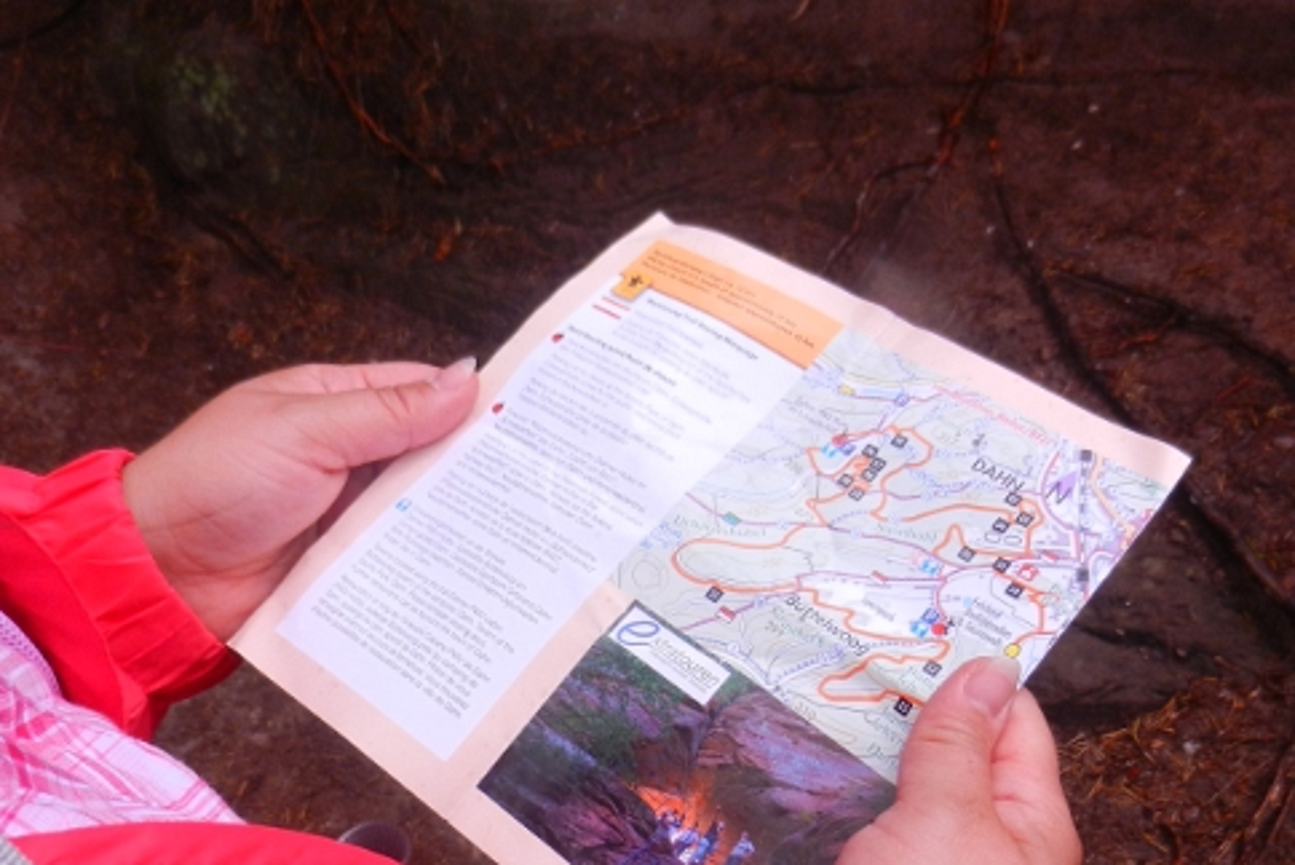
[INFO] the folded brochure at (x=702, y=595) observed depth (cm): 48.1
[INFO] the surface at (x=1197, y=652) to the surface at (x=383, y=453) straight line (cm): 36.0
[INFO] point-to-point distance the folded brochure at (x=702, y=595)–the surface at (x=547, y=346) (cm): 11.6
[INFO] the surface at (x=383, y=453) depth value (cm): 50.5
